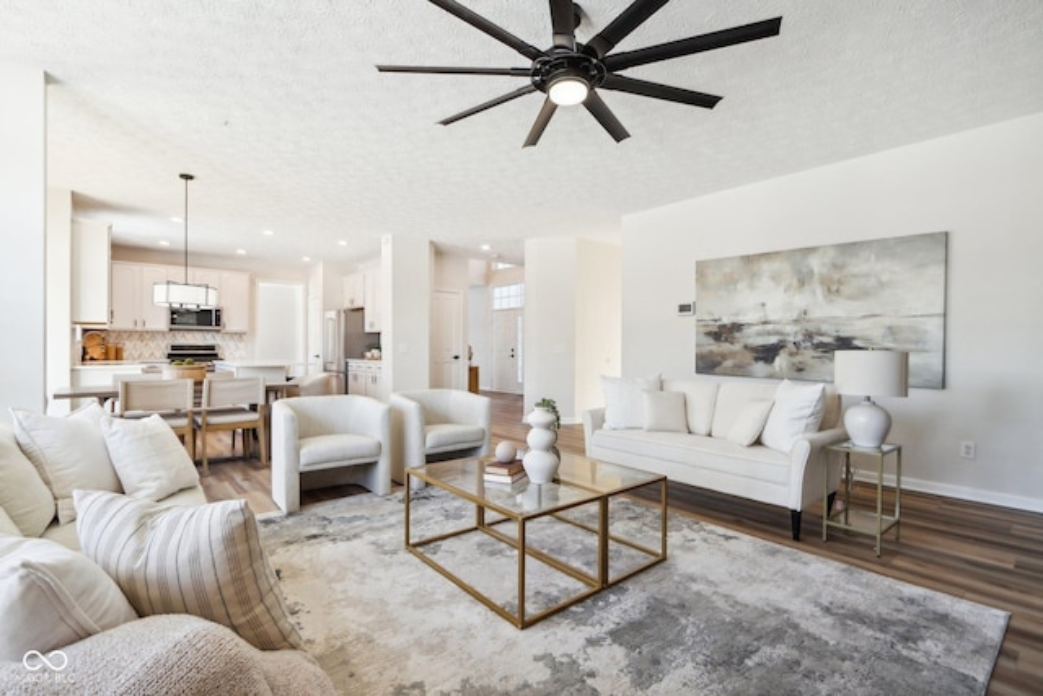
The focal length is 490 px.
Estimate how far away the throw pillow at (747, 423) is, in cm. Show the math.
Edge pixels: (761, 399), (739, 445)
Physical span ≈ 35.1 cm
Apparent span = √((761 − 739)² + (445 − 399)²) = 51 px
Depth = focal length × physical span / apparent span = 490 × 35.1 / 51 = 337.2 cm
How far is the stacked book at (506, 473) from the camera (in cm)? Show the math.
Edge pixels: (483, 473), (525, 471)
Physical span ≈ 22.8 cm
Apparent span = √((525 − 483)² + (473 − 471)²) = 42 px
Depth = focal length × physical span / apparent span = 490 × 22.8 / 42 = 266.0 cm
